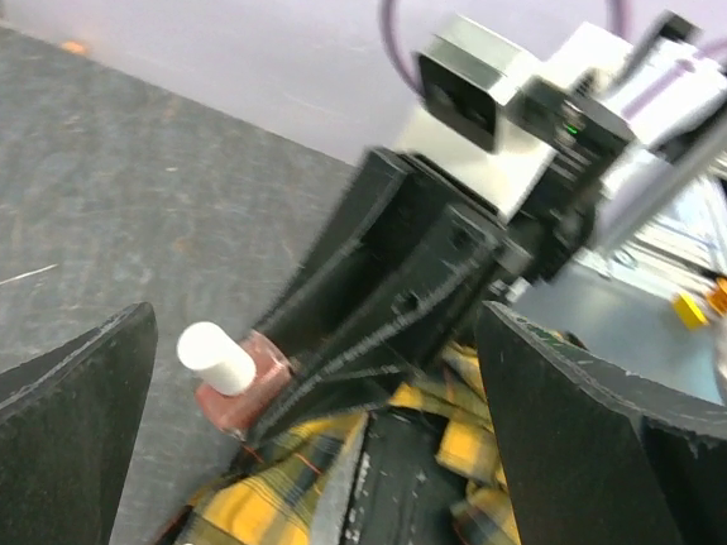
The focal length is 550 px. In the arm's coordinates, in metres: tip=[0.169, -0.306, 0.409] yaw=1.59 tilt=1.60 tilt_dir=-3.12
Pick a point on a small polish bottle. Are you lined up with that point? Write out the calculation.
Small polish bottle: at (245, 372)
Where the gripper would land, going straight down: (268, 424)
Gap right in the image ≈ -0.013 m
Gap up in the image ≈ 0.007 m
Image right, in the arm's axes = (cos(yaw), sin(yaw)) = (cos(1.59), sin(1.59)) = (-0.019, 1.000)
Image up, in the arm's axes = (-sin(yaw), cos(yaw)) = (-1.000, -0.019)
Move = gap right × image right + gap up × image up = -0.013 × (-0.019, 1.000) + 0.007 × (-1.000, -0.019) = (-0.007, -0.013) m
Target = tip + move = (0.169, -0.306) + (-0.007, -0.013) = (0.162, -0.319) m
Length of the move = √((-0.007)² + (-0.013)²) = 0.015 m
Lined up (within 0.02 m)? 0.015 < 0.02, so yes
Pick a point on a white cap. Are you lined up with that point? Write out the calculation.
White cap: at (213, 355)
Where the gripper would land, going straight down: (268, 424)
Gap right in the image ≈ -0.025 m
Gap up in the image ≈ 0.001 m
Image right, in the arm's axes = (cos(yaw), sin(yaw)) = (cos(1.59), sin(1.59)) = (-0.019, 1.000)
Image up, in the arm's axes = (-sin(yaw), cos(yaw)) = (-1.000, -0.019)
Move = gap right × image right + gap up × image up = -0.025 × (-0.019, 1.000) + 0.001 × (-1.000, -0.019) = (-0.001, -0.025) m
Target = tip + move = (0.169, -0.306) + (-0.001, -0.025) = (0.168, -0.331) m
Length of the move = √((-0.001)² + (-0.025)²) = 0.025 m
Lined up (within 0.02 m)? 0.025 ≥ 0.02, so no
